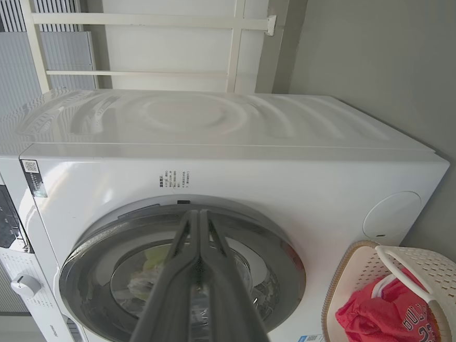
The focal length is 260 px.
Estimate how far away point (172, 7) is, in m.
0.887
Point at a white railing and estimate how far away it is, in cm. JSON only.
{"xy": [239, 24], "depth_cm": 88.7}
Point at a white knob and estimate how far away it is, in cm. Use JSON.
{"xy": [26, 287], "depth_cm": 49.3}
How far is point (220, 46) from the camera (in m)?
0.941
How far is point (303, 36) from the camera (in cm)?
81.8
